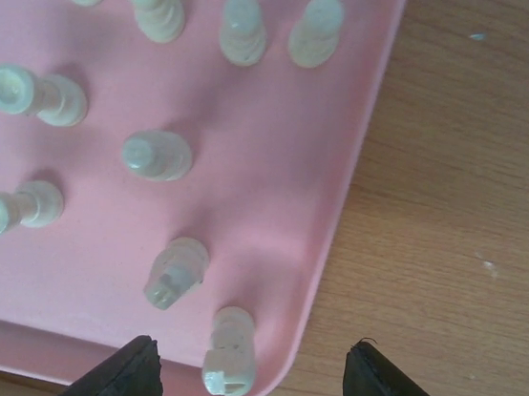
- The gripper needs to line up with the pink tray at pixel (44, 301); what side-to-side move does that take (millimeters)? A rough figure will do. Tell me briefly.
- 81 millimetres left, more or less.
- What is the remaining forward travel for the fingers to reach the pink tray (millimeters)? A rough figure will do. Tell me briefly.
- 43 millimetres.
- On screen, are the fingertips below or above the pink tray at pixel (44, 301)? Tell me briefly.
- The fingertips appear below the pink tray at pixel (44, 301) in the photo.
